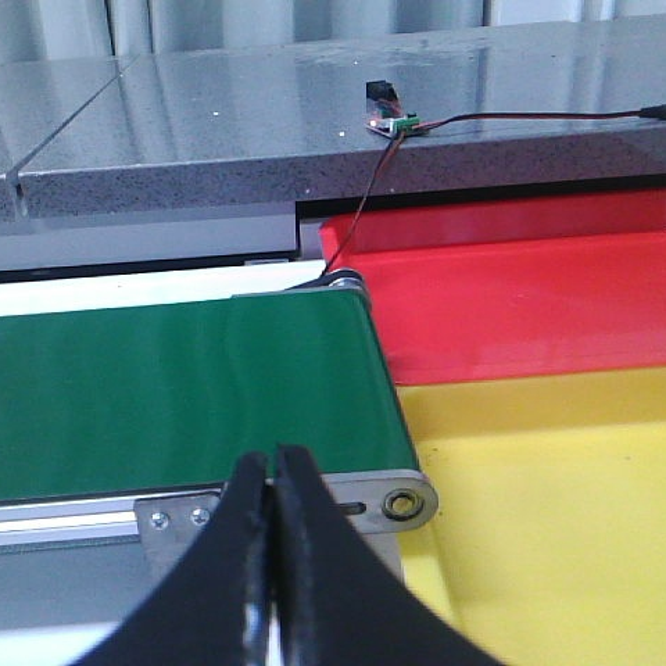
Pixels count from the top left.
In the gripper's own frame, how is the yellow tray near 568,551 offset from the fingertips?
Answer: Right: 0.128 meters, down: 0.132 meters, forward: 0.151 meters.
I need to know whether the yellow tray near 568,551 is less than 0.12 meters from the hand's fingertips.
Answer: No.
